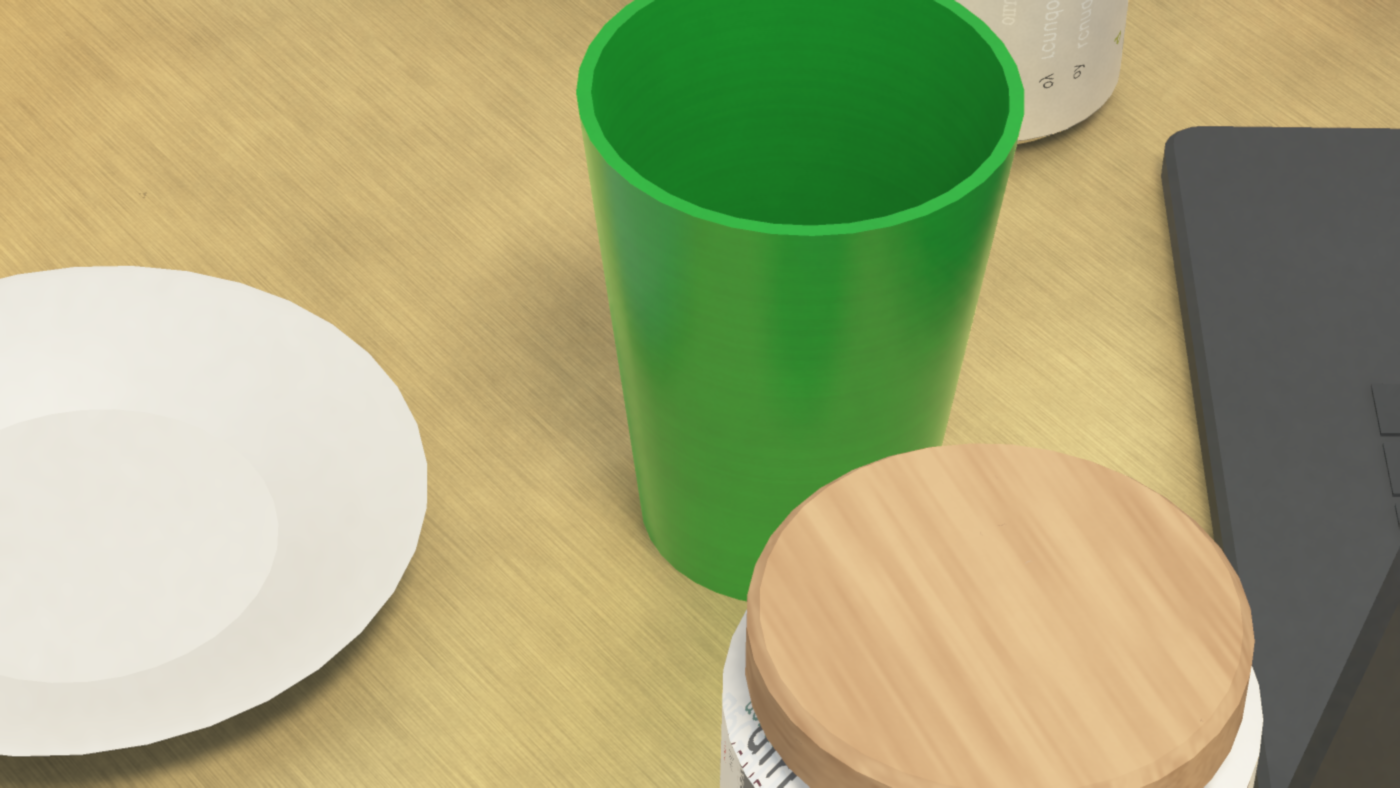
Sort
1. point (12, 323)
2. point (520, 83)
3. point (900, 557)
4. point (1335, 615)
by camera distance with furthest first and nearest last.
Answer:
1. point (520, 83)
2. point (12, 323)
3. point (1335, 615)
4. point (900, 557)

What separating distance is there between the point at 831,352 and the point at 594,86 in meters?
0.07

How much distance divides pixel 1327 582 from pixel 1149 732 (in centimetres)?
21.6

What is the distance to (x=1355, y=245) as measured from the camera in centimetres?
84.2

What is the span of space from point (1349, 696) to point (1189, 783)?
0.08 metres

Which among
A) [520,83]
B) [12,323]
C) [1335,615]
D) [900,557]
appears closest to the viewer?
[900,557]

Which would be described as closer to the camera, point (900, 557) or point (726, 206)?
point (900, 557)

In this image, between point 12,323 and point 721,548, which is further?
point 12,323

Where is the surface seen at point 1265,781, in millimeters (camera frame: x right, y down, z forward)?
(113, 77, 721)

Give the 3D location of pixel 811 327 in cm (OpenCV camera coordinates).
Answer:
(2.2, -1.3, 70.3)

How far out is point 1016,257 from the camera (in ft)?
2.81

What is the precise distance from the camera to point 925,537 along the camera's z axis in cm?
58.5

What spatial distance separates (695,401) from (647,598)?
61 mm

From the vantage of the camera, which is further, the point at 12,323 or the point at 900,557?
the point at 12,323

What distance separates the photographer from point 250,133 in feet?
2.90

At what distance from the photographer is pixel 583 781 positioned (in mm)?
733

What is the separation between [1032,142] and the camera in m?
0.89

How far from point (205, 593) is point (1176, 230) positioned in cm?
24.5

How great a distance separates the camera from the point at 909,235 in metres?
0.69

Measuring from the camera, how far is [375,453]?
0.78 meters

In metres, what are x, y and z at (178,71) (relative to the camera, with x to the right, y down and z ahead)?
(-0.130, -0.080, 0.903)

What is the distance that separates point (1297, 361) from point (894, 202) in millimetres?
107

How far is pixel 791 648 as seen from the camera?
56.7 centimetres
